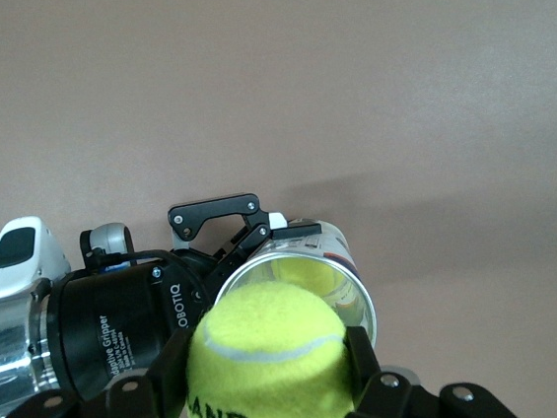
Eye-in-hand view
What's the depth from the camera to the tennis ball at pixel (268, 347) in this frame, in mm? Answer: Depth: 126 millimetres.
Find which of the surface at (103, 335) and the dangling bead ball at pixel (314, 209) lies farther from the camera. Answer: I don't see any dangling bead ball in this image.
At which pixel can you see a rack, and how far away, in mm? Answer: The camera can't see the rack from here.
